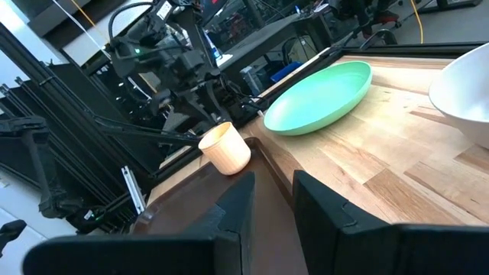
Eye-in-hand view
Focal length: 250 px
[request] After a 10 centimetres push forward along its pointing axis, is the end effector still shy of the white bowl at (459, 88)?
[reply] Yes.
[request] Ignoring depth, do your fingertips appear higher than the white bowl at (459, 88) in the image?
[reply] No.
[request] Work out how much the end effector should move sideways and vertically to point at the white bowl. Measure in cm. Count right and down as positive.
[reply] +25.0, -0.5
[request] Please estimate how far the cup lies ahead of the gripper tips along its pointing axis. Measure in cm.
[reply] 36.7
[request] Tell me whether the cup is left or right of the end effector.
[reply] left
